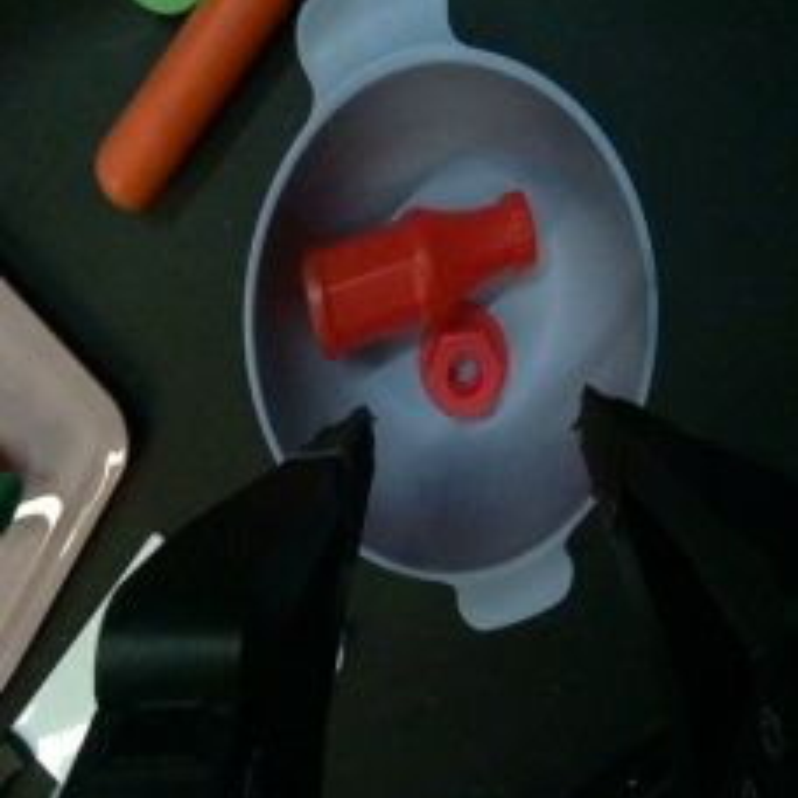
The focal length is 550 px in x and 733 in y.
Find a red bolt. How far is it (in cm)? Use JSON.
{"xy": [418, 267], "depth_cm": 17.4}
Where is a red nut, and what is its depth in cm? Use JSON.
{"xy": [463, 362], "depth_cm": 20.6}
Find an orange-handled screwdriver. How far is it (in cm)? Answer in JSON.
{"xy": [246, 1], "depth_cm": 16.9}
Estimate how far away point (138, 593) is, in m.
0.074
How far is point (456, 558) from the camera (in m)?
0.180
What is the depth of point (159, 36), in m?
0.188
